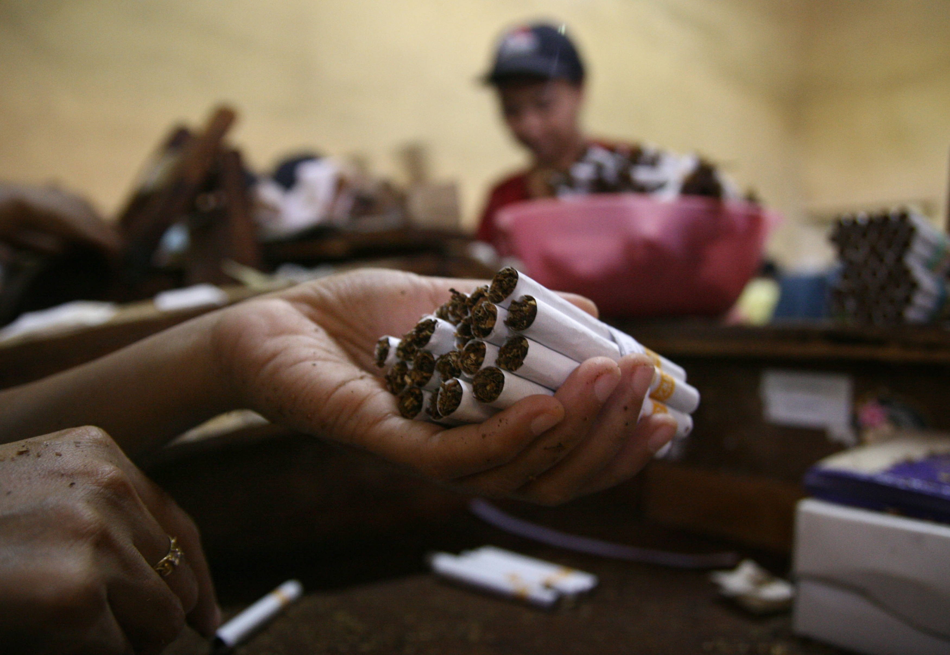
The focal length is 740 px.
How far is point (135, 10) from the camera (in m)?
2.09
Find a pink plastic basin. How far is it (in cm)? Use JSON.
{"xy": [640, 249], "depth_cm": 110.2}
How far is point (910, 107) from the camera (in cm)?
76.8
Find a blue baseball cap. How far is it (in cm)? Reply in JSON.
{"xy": [536, 55], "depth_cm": 154.6}
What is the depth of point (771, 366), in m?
1.14
